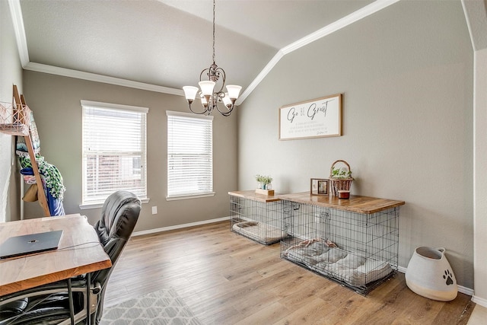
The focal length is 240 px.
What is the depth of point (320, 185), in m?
3.105
